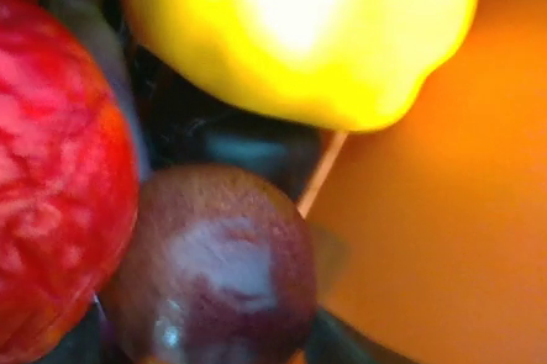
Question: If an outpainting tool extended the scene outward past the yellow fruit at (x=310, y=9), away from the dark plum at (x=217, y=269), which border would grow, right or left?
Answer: right

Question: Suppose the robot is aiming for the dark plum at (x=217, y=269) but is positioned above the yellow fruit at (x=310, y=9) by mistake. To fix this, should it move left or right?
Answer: left

